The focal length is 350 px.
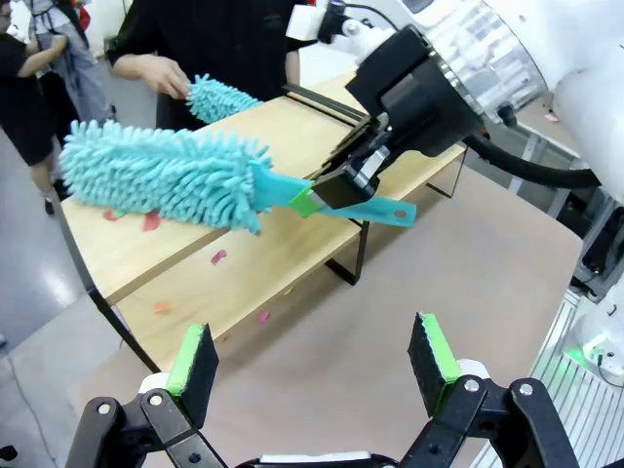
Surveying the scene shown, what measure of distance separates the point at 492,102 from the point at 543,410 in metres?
0.182

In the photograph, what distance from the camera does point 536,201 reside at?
7.373ft

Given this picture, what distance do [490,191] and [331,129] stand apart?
0.674 metres

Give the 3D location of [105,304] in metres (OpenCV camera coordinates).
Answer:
(-0.192, 0.060, 0.286)

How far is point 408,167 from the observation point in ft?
2.417

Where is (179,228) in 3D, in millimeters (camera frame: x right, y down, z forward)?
(-137, -11, 348)

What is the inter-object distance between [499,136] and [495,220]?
2506 millimetres

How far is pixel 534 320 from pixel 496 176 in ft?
6.671

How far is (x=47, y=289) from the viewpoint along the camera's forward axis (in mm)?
1644

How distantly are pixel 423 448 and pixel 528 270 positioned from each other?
836 mm

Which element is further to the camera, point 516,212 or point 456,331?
point 516,212

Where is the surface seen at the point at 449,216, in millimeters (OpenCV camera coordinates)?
(354, -58, 864)

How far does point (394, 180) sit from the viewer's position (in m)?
0.701

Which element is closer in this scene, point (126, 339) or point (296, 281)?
point (126, 339)

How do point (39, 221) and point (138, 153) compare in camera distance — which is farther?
point (39, 221)

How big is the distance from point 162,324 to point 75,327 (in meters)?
1.475

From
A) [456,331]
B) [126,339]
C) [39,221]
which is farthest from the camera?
[39,221]

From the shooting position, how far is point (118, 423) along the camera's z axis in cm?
8.0

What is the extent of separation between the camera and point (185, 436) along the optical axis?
0.076m

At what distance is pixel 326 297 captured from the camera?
0.699 meters

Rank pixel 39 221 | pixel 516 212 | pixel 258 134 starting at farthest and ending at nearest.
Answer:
pixel 39 221, pixel 516 212, pixel 258 134

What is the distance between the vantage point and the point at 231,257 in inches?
21.92

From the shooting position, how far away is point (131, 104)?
302.2 centimetres
